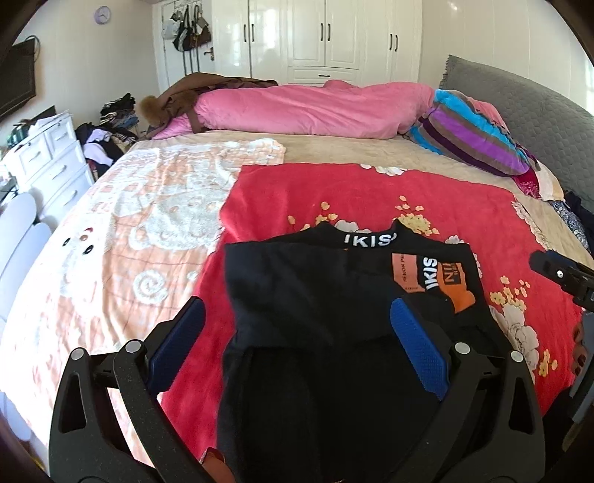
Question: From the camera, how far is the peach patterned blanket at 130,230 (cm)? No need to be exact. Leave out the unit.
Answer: 38

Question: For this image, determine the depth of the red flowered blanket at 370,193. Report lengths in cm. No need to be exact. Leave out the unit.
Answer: 46

